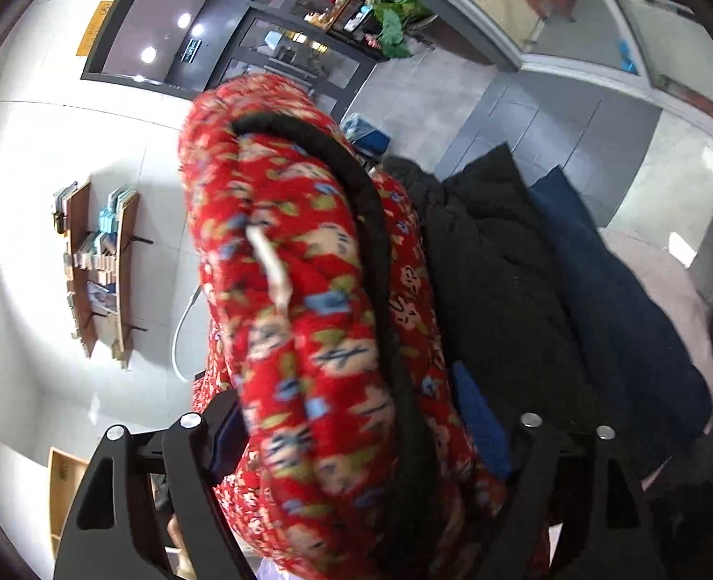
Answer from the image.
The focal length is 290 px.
Q1. Determine the distance from the surface at (342, 62) to the surface at (189, 384). Use cm. No need to be exact. Use a full sentence.
A1. Measured in 3D, the distance from the surface at (342, 62) to the surface at (189, 384) is 374 cm.

Q2. Determine the distance from the surface at (139, 297) to the surface at (230, 320). Use cm. No need to be exact. Use a full sentence.
A2. Measured in 3D, the distance from the surface at (139, 297) to the surface at (230, 320) is 172 cm.

Q3. Determine the distance from the surface at (173, 158) to the surface at (294, 369). Use cm. No need to be exact. Use a full sentence.
A3. Measured in 3D, the distance from the surface at (173, 158) to the surface at (294, 369) is 138 cm.

Q4. distance from camera to the surface at (139, 297)? Use cm. No need to be exact. Use a full sentence.
A4. The surface at (139, 297) is at a depth of 131 cm.

Q5. What's the distance from my viewpoint to the surface at (230, 320)? Use cm. No need to be exact. Use a full sentence.
A5. Looking through the camera, the surface at (230, 320) is about 8 cm away.

Q6. Report the depth value at the surface at (294, 369). Use cm. No need to be exact. Use a full sentence.
A6. The distance from the camera to the surface at (294, 369) is 8 cm.

Q7. Quick one: depth of the surface at (342, 62)? Use cm. No need to be exact. Use a full sentence.
A7. The surface at (342, 62) appears at a camera distance of 272 cm.

